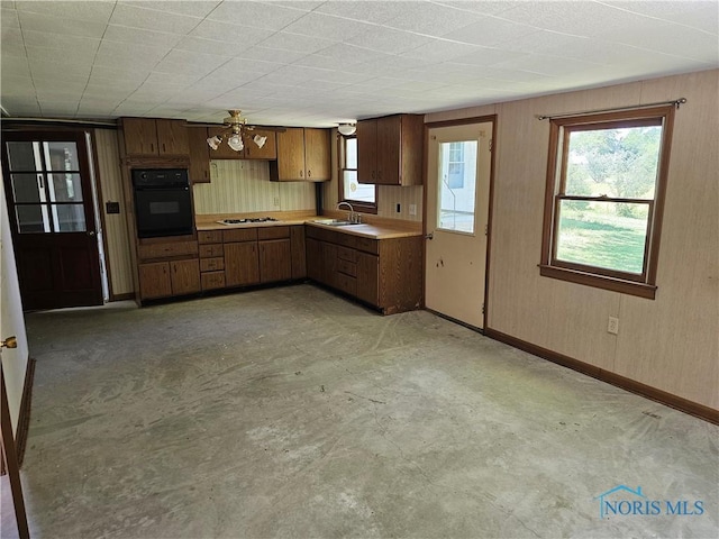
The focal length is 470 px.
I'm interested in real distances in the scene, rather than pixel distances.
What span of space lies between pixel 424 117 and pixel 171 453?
3980 millimetres

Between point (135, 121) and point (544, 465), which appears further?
point (135, 121)

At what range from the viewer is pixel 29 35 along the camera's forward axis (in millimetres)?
2055

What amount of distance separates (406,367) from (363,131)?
2.96 meters

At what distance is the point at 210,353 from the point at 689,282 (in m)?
3.68

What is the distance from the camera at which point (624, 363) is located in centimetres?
340

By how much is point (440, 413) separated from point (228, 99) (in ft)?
9.75

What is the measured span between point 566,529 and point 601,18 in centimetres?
217

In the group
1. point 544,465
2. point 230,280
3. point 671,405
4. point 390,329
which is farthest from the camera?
point 230,280

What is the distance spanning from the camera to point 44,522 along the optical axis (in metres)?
2.16

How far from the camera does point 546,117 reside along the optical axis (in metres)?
3.74

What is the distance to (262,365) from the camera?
3887mm

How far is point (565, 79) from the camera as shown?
121 inches

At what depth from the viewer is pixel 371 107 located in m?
4.50

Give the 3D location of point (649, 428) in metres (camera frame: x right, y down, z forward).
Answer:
(1.79, 0.98, 2.89)

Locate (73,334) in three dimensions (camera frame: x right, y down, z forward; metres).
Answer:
(-2.86, 0.65, 4.70)

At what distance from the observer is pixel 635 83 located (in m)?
3.13

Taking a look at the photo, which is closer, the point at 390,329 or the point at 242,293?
the point at 390,329

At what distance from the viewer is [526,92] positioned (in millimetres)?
3619

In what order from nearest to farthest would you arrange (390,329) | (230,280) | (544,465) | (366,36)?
(366,36), (544,465), (390,329), (230,280)

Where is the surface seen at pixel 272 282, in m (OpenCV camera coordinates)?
(-1.20, 0.18, 6.48)

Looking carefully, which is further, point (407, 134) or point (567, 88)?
point (407, 134)

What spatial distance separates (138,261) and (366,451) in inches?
157
